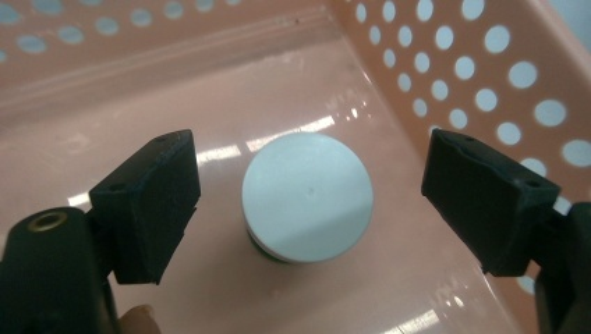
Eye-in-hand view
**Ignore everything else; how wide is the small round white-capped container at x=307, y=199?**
3.9cm

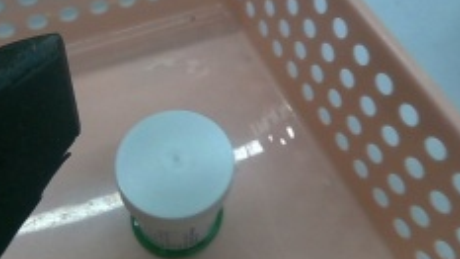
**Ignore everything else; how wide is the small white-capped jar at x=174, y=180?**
3.7cm

